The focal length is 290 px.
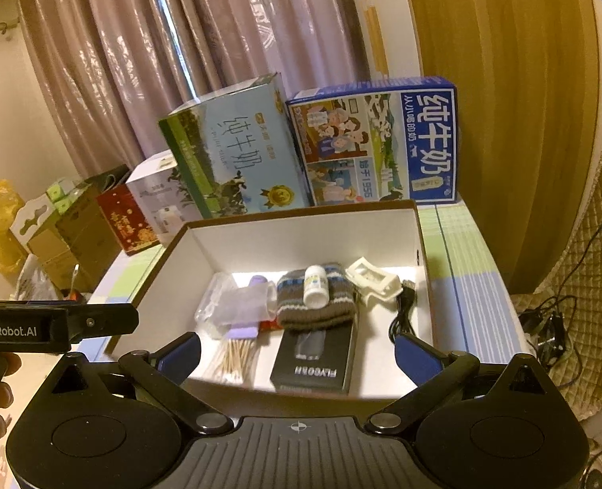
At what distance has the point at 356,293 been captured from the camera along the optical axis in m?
0.354

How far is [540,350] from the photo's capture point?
49.7 cm

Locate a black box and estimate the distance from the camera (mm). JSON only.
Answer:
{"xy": [314, 364], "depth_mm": 294}

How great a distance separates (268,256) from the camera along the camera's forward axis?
46.0 cm

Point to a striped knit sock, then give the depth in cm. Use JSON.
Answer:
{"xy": [320, 314], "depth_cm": 31.6}

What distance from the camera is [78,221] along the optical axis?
1039 millimetres

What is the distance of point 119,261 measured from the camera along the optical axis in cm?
64.1

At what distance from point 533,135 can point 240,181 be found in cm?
64.9

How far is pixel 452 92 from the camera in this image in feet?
1.264

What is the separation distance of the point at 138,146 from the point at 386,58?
4.398 ft

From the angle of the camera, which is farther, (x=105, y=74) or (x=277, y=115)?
(x=105, y=74)

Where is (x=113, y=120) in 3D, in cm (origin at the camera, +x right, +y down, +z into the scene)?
(-101.4, -69.3, 128.4)

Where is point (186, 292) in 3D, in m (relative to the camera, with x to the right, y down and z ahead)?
(-0.179, 0.074, 0.437)

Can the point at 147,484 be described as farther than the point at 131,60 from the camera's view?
No

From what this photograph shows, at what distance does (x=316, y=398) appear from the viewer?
7.64 inches

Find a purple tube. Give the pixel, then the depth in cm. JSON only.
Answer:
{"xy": [242, 330], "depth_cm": 37.1}

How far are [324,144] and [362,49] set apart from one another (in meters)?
0.966

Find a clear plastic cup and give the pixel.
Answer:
[246, 304]

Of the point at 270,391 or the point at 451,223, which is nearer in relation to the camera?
the point at 270,391

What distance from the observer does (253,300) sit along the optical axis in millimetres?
384

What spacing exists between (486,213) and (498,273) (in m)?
0.333

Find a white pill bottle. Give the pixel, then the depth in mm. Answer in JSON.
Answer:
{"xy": [315, 286], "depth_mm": 316}

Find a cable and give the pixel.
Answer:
(404, 310)
